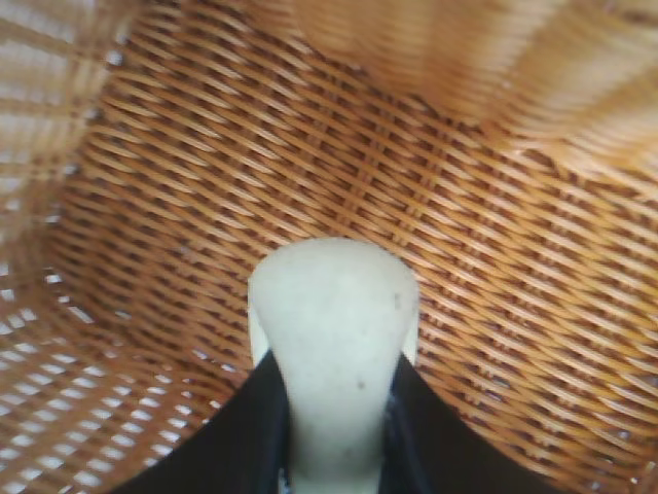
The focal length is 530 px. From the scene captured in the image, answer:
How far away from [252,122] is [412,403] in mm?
120

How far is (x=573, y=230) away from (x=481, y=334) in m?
0.045

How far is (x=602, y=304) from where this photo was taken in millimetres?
173

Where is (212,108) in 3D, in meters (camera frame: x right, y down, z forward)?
(-0.041, -0.043, 0.181)

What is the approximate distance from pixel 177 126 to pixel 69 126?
0.036 meters

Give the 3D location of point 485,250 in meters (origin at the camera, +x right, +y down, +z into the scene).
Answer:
(0.051, 0.005, 0.175)

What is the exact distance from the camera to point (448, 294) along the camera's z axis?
0.589 feet

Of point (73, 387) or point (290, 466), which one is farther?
point (73, 387)

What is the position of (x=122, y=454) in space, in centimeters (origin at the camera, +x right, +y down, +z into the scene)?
(-6.1, 6.4, 15.6)

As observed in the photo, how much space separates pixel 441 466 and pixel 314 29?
0.444 ft

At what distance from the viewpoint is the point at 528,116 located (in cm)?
15.1

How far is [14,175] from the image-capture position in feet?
0.568

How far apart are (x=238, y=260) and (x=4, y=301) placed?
7.9 centimetres

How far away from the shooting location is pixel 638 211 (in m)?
0.169

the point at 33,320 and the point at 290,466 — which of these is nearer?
the point at 290,466

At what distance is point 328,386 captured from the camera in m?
0.087

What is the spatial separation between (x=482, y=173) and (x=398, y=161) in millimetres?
28

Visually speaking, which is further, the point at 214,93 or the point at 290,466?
the point at 214,93

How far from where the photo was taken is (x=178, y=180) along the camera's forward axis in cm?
18.4

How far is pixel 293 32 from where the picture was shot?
0.565 ft

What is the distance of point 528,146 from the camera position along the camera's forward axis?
0.544 ft
